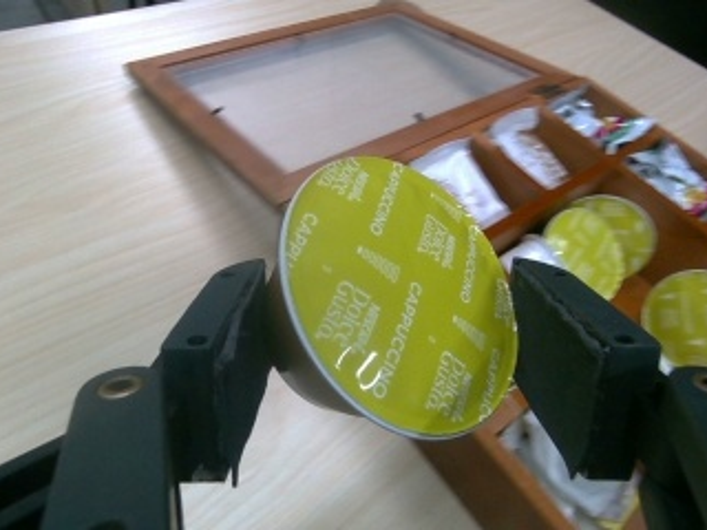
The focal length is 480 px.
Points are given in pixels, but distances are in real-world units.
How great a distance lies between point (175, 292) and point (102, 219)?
6.5cm

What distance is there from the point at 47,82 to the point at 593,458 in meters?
0.382

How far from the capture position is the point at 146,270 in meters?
0.248

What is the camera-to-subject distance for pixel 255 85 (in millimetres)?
350

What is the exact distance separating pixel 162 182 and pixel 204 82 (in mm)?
95

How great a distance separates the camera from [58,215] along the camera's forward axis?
0.259 meters

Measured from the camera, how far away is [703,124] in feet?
1.462

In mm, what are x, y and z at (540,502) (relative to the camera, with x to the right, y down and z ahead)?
(63, 80, 162)

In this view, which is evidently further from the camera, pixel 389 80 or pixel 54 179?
pixel 389 80

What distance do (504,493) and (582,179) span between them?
0.180 meters

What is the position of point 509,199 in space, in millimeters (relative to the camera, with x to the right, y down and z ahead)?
(88, -37, 273)

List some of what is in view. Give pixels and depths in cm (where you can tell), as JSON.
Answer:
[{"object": "wooden box", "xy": [239, 149], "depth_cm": 25.9}, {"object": "coffee capsule", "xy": [394, 294]}]

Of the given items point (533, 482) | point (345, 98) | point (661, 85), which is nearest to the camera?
point (533, 482)

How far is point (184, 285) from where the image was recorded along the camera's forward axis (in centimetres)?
24.7

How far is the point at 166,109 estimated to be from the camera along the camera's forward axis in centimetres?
29.3

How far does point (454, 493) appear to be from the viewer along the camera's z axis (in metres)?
0.209

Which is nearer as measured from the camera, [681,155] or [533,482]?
[533,482]

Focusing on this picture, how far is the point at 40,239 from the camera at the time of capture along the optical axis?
0.248 m
